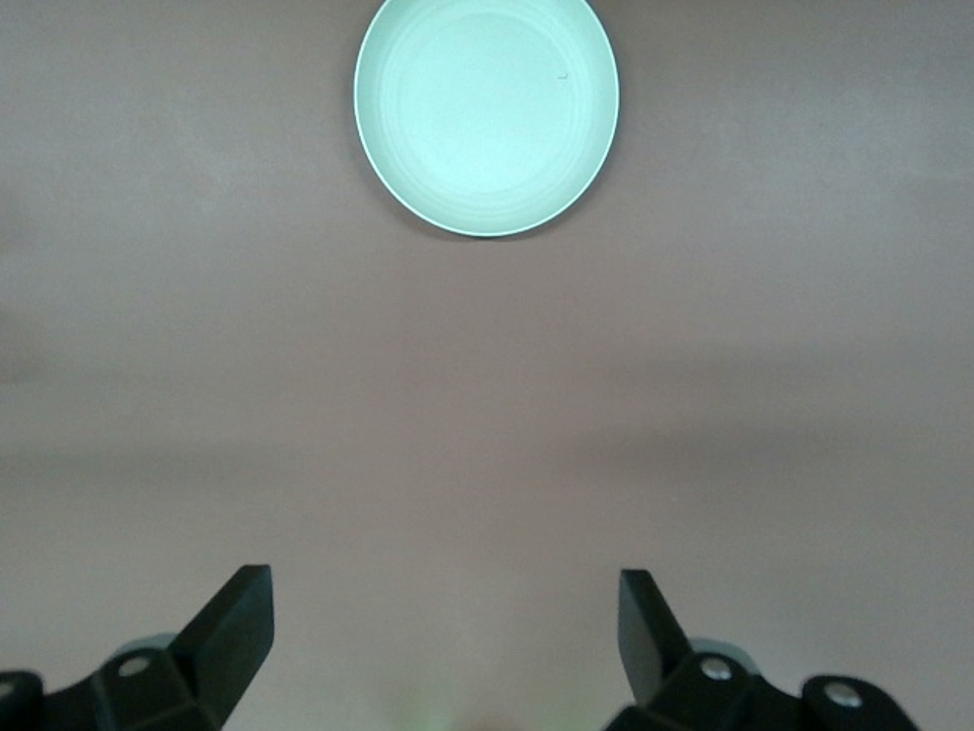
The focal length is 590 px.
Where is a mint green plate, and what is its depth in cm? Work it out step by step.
Location: (487, 114)
Opposite edges: (355, 118), (617, 118)
Apparent size = 617 - 355 = 262 px
Real size ~ 22.6 cm
Distance = focal length * real size / apparent size = 590 * 22.6 / 262 = 50.9 cm
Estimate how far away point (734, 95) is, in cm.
52.4
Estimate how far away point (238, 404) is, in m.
0.578
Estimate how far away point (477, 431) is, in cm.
59.0
